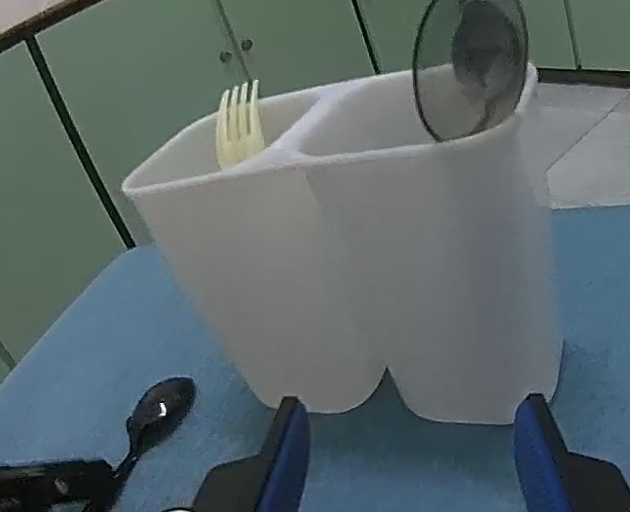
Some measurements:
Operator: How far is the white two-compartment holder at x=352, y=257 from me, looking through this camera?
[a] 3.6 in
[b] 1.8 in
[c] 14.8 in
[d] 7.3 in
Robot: d
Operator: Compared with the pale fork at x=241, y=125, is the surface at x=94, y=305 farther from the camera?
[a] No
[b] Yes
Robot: b
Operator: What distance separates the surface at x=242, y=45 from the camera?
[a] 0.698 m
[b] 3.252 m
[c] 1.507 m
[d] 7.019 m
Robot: c
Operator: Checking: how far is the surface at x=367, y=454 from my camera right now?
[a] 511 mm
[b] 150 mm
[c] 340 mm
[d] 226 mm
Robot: d
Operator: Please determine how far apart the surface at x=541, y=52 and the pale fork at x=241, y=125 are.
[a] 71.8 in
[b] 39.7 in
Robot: a
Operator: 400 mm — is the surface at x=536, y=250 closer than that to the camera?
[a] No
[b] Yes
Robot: b
